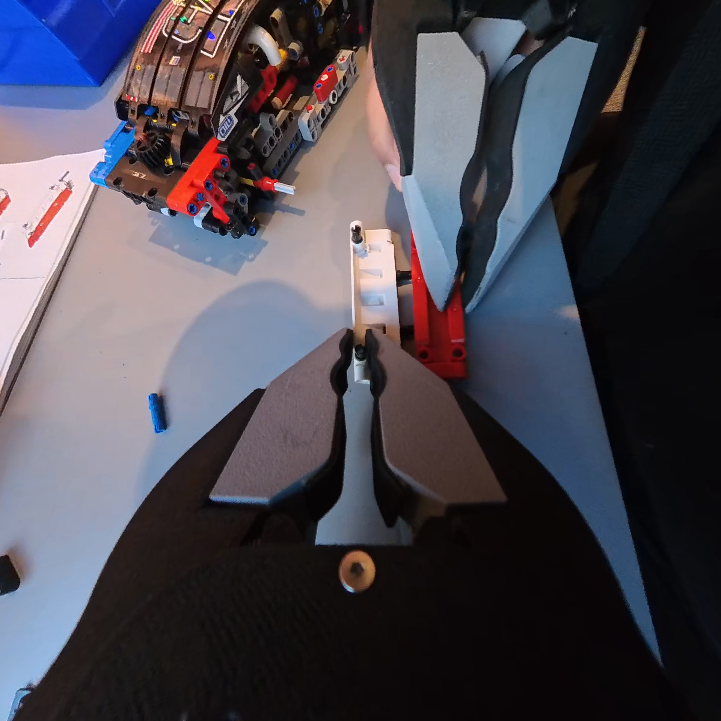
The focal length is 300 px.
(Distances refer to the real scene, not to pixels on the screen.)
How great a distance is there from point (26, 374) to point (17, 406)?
2.3 centimetres

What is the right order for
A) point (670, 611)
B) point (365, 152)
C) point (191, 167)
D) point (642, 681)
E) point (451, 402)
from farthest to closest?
point (365, 152) > point (191, 167) > point (670, 611) > point (451, 402) > point (642, 681)

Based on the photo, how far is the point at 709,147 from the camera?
10.1cm

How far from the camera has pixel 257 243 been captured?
0.20 meters

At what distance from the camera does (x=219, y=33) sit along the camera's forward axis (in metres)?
0.16

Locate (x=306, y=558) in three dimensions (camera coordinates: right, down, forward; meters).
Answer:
(-0.009, 0.034, 0.051)

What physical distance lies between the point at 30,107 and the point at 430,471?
21.73 inches

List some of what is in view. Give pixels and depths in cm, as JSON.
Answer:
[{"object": "open instruction booklet", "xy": [35, 218], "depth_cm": 26.4}, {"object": "pale worktop", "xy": [234, 312], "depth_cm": 19.2}, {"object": "red panel", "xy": [439, 335], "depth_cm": 15.4}]

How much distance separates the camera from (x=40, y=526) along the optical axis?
0.18 meters

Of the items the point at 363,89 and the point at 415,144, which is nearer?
the point at 415,144

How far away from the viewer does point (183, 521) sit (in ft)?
0.20

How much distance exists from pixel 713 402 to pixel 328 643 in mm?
148

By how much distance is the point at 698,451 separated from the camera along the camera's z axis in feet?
0.36

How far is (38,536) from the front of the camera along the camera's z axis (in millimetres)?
174

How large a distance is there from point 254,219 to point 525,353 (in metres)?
0.18

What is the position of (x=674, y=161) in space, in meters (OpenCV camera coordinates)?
(0.113, -0.072, 0.109)

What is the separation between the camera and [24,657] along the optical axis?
154mm

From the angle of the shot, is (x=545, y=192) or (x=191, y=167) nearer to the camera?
(x=545, y=192)
